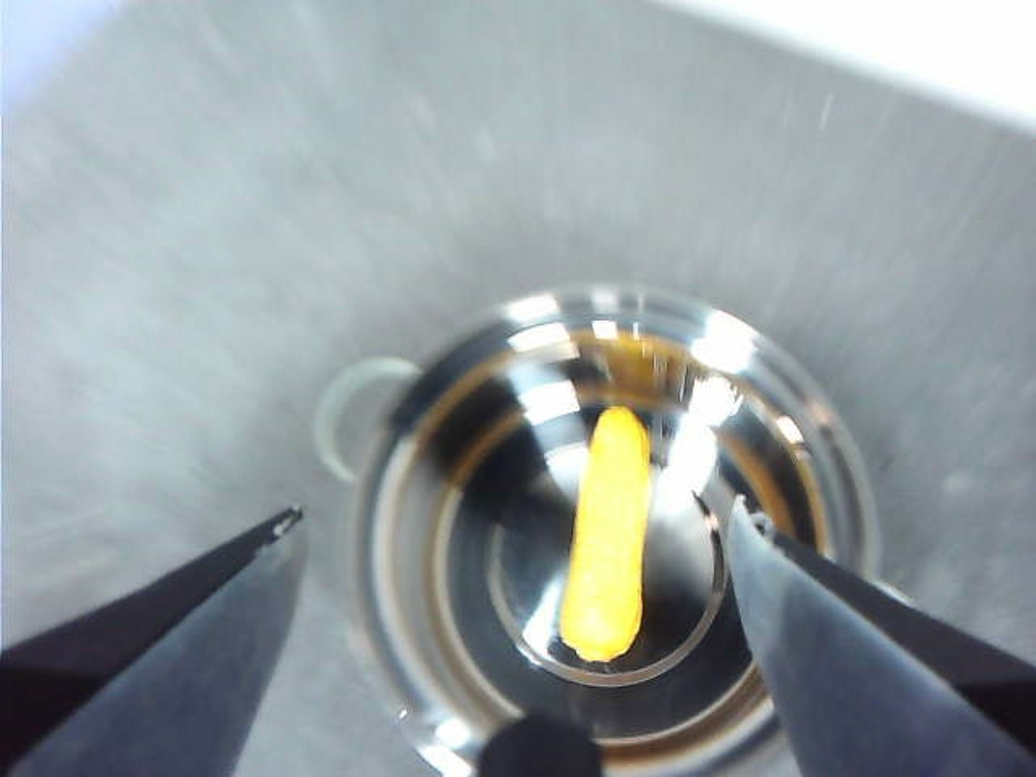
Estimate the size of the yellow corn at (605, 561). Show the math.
True span ≈ 13.2 cm
Edges: (597, 659), (619, 409)
Span in the image = √((619 - 597)² + (659 - 409)²) = 251 px
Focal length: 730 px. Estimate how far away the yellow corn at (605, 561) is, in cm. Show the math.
Distance = focal length · true span / span in the image = 730 · 13.2 / 251 = 38.4 cm
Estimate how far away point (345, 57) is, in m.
0.64
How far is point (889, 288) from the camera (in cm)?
49.4
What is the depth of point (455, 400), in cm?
37.0
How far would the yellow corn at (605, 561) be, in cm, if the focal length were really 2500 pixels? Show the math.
Distance = focal length · true span / span in the image = 2500 · 13.2 / 251 = 131.5 cm
